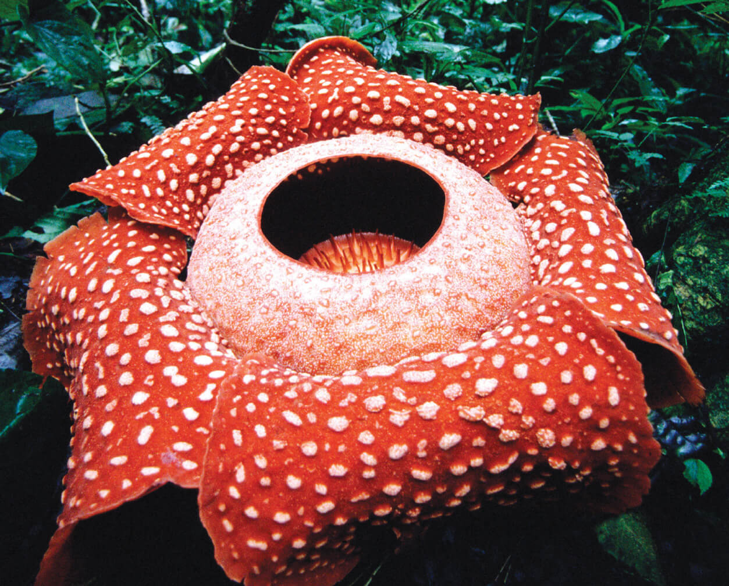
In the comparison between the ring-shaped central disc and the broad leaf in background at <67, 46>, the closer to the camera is the ring-shaped central disc.
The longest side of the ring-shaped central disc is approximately 39.0 centimetres.
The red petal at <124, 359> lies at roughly 55.0 centimetres from the camera.
